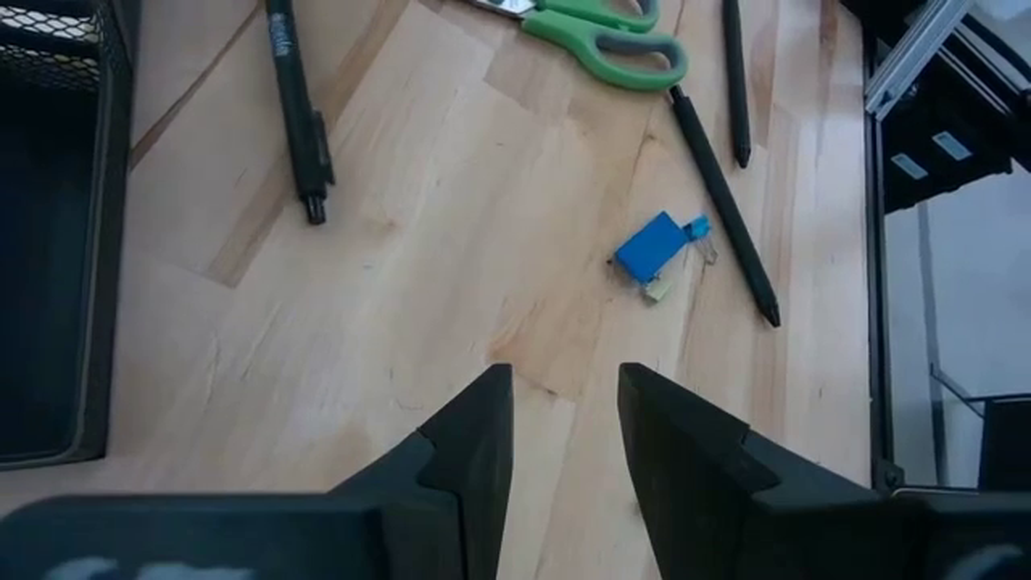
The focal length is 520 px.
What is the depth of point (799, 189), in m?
0.332
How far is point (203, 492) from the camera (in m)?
0.148
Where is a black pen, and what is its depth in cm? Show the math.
Location: (693, 129)
Edge pixels: (675, 88), (777, 326)
Span in pixels = sqrt((777 - 675)^2 + (326 - 88)^2) = 259 px
Real span ≈ 14.5 cm
Distance from the camera = focal length * real span / span in pixels = 520 * 14.5 / 259 = 29.1 cm
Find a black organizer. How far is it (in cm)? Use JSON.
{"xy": [66, 37], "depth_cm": 14.4}
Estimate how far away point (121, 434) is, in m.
0.144
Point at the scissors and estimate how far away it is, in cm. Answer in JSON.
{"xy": [582, 24], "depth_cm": 26.9}
